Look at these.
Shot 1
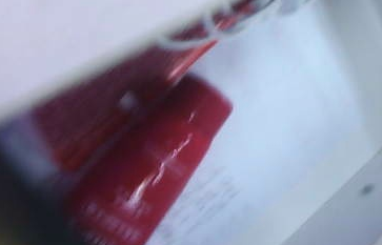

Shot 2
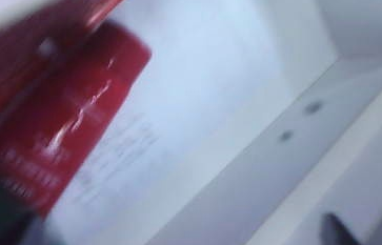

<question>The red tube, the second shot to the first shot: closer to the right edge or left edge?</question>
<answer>right edge</answer>
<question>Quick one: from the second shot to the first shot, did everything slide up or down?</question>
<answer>down</answer>
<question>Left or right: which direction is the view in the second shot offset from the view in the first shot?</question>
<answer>right</answer>
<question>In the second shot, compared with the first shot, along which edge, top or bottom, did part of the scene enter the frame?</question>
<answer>bottom</answer>
